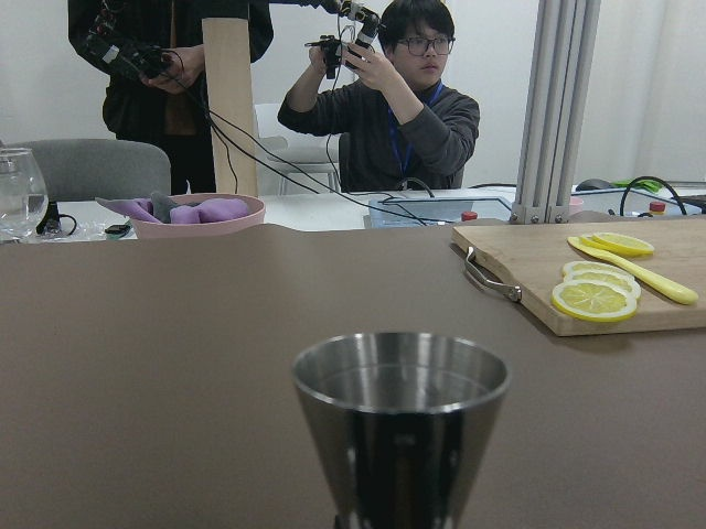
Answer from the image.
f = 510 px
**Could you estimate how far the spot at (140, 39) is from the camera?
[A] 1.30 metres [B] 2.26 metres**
A

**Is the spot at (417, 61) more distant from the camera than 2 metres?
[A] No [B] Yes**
A

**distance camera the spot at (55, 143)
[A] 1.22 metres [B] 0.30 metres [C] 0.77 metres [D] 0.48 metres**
A

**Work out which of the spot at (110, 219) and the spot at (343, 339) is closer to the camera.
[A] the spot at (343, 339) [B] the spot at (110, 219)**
A

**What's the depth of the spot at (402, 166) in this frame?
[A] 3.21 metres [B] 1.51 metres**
B

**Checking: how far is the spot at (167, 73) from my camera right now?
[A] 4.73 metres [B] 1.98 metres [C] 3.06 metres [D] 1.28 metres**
D

